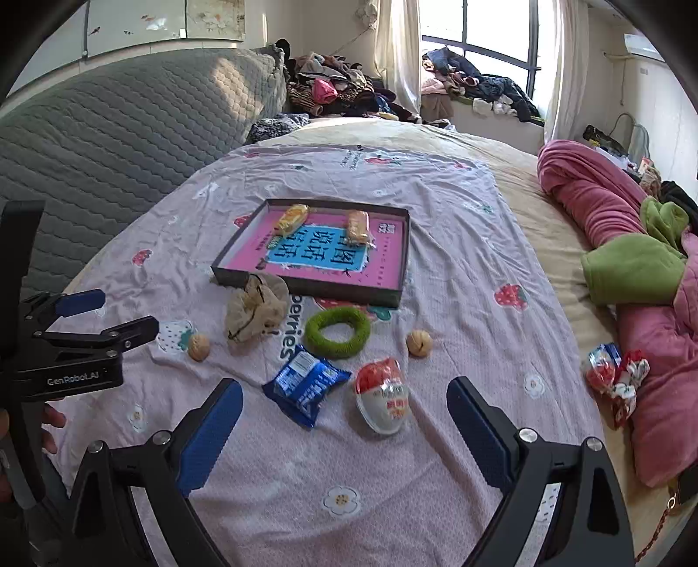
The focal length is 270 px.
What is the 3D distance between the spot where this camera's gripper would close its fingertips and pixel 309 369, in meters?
0.152

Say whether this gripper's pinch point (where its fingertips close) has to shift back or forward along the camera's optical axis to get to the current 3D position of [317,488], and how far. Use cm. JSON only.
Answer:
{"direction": "forward", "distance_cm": 7.8}

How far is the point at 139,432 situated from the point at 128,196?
72.9 centimetres

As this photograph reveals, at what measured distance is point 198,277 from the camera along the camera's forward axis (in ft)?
1.366

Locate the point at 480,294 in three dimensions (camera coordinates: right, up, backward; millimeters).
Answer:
(206, 16, -375)

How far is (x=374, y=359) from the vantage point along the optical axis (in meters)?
0.306

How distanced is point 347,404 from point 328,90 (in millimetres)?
1894

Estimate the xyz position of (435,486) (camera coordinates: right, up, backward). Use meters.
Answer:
(0.086, -0.175, -0.204)

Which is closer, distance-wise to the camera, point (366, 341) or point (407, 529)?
point (407, 529)

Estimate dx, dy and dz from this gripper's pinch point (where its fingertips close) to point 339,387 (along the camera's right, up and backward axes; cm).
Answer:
(-0.9, -5.2, -15.2)

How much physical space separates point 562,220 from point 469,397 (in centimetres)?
81.9

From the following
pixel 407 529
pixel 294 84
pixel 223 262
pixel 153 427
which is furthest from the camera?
pixel 294 84

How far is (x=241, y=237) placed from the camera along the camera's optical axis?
46.8 centimetres

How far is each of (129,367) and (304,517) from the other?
0.308 m

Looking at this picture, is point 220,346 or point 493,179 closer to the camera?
point 220,346

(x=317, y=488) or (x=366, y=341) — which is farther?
(x=366, y=341)

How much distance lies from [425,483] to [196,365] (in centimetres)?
29.8

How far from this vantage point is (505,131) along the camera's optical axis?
6.438ft

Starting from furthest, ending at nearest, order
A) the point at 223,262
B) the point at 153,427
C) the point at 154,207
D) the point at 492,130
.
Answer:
the point at 492,130
the point at 154,207
the point at 223,262
the point at 153,427

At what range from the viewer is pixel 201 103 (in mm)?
753

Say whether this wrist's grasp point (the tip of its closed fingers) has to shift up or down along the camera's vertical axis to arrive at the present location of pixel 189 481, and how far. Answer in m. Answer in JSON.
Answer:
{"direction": "down", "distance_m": 0.018}

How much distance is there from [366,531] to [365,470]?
2.51 inches

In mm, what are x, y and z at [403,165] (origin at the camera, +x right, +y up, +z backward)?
(175, 432, -734)

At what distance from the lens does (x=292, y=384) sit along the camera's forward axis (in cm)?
26.1

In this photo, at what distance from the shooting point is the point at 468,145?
3.445 ft

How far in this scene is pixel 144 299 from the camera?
1.221 ft

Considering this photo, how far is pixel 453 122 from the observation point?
2.080 m
